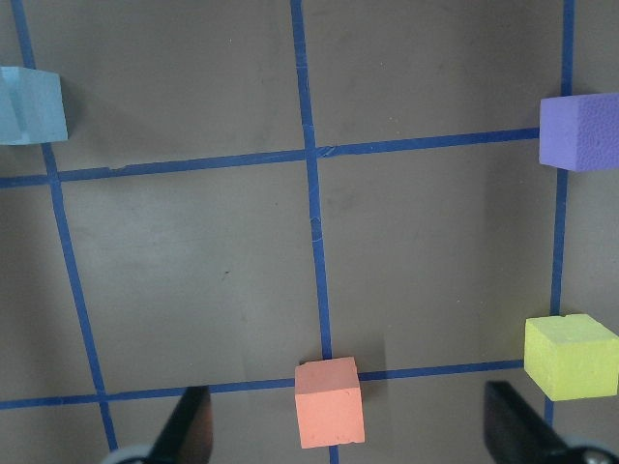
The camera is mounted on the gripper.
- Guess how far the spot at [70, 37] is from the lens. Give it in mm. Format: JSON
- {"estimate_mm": 396}
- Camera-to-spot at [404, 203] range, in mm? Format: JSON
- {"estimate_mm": 434}
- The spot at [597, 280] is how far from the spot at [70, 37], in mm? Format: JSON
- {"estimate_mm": 553}
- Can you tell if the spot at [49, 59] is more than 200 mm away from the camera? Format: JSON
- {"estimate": true}
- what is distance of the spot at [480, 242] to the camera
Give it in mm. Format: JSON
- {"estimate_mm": 444}
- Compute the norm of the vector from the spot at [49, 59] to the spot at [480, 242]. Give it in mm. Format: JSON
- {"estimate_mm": 435}
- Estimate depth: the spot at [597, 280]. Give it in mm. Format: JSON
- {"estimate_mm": 455}
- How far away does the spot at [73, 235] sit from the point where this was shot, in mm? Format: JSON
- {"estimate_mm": 440}
